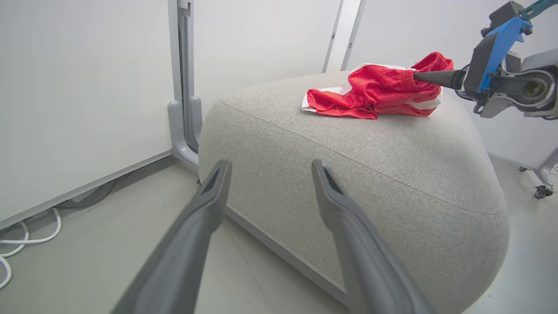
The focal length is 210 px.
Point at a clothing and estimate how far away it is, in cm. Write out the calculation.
Position in the image: (380, 90)
Opposite edges: (374, 64), (382, 113)
Span in the image = √((382 - 374)² + (113 - 64)²) = 50 px
Physical span ≈ 8.8 cm
Distance = focal length · physical span / span in the image = 210 · 8.8 / 50 = 37.0 cm
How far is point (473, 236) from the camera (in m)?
0.236
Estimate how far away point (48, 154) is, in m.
0.419
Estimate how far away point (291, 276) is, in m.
0.476
